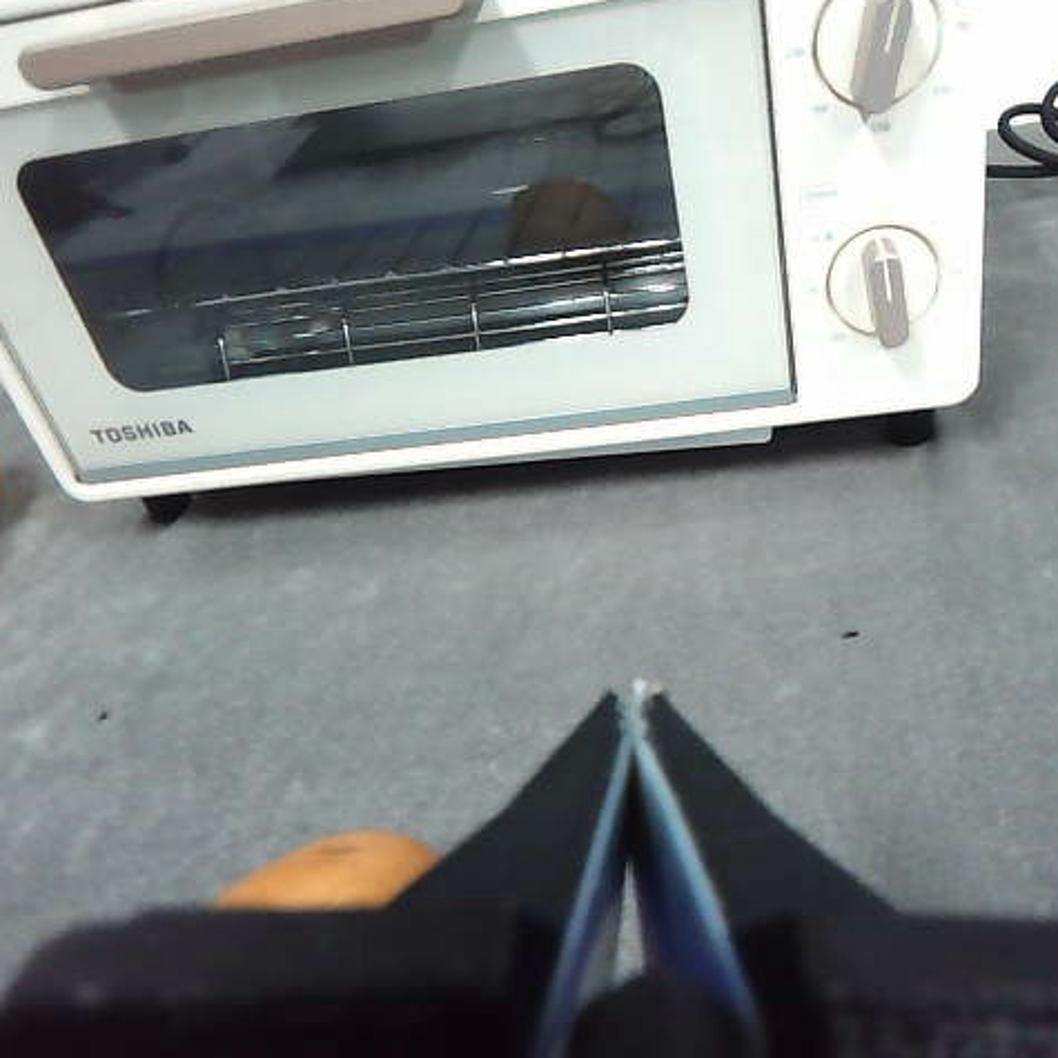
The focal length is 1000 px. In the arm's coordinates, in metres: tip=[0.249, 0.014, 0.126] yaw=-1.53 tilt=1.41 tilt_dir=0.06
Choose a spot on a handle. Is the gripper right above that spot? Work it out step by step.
Handle: pixel (130, 56)
Spot straight below the gripper: below the picture
Error right in the picture ≈ -0.135 m
Error up in the picture ≈ 0.211 m
Picture right, in the arm's axes = (cos(yaw), sin(yaw)) = (cos(-1.53), sin(-1.53)) = (0.041, -0.999)
Picture up, in the arm's axes = (-sin(yaw), cos(yaw)) = (0.999, 0.041)
Move = error right × picture right + error up × picture up = -0.135 × (0.041, -0.999) + 0.211 × (0.999, 0.041) = (0.205, 0.144) m
Goal = tip + move = (0.249, 0.014) + (0.205, 0.144) = (0.454, 0.158) m
Distance to move = √(0.205² + 0.144²) = 0.251 m
Lined up (within 0.02 m)? 0.251 ≥ 0.02, so no
